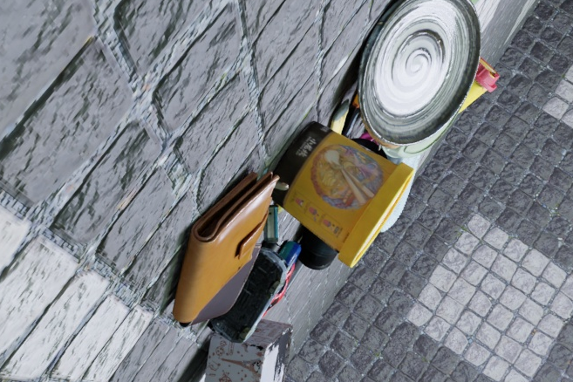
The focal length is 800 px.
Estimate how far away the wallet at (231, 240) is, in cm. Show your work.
Endpoints: (247, 174), (205, 321)
Real size ≈ 13.7 cm
Apparent size = √((247 - 205)² + (321 - 174)²) = 153 px
Distance = focal length × real size / apparent size = 800 × 13.7 / 153 = 71.6 cm
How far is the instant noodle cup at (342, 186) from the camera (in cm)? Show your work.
Endpoints: (284, 151), (386, 220)
Real size ≈ 12.5 cm
Apparent size = √((386 - 284)² + (220 - 151)²) = 123 px
Distance = focal length × real size / apparent size = 800 × 12.5 / 123 = 81.3 cm
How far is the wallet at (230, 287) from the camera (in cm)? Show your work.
Endpoints: (180, 323), (260, 247)
Real size ≈ 11.7 cm
Apparent size = √((260 - 180)² + (323 - 247)²) = 110 px
Distance = focal length × real size / apparent size = 800 × 11.7 / 110 = 85.1 cm
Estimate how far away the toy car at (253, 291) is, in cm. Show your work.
Endpoints: (280, 257), (223, 337)
Real size ≈ 11.4 cm
Apparent size = √((280 - 223)² + (337 - 257)²) = 98 px
Distance = focal length × real size / apparent size = 800 × 11.4 / 98 = 93.1 cm
